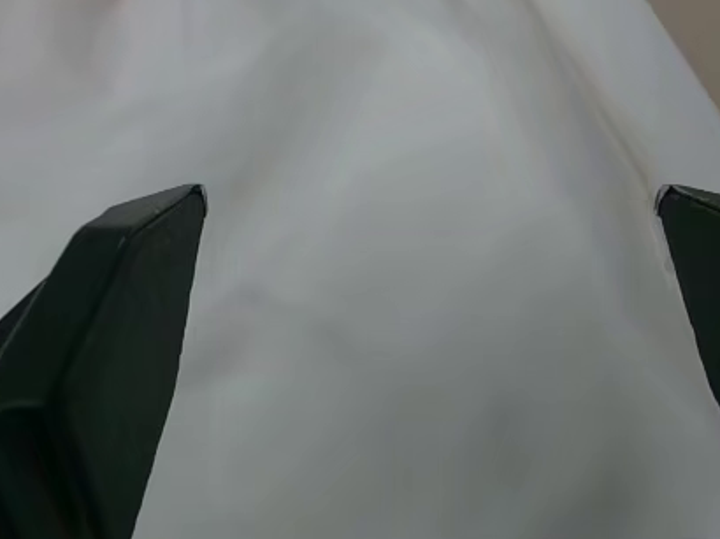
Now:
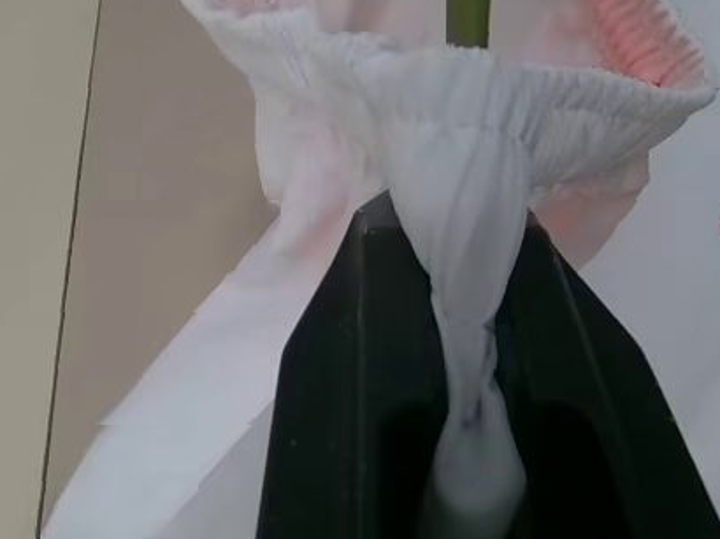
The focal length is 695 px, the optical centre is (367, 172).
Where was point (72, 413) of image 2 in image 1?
out of view
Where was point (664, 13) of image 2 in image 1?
moved
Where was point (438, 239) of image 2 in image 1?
moved
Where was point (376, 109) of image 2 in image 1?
moved
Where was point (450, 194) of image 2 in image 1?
moved
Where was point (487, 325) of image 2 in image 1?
moved
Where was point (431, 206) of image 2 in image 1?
moved
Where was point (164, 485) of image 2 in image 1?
out of view
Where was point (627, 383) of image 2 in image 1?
on the gripper
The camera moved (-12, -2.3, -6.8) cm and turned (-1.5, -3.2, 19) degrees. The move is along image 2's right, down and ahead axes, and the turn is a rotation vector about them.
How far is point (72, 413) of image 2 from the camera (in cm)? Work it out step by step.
Match in image 1: out of view, so can't triangulate
Estimated depth ≈ 27.4 cm
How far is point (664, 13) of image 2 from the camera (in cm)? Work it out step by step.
Match in image 1: it moved, so can't triangulate
Estimated depth ≈ 9.7 cm
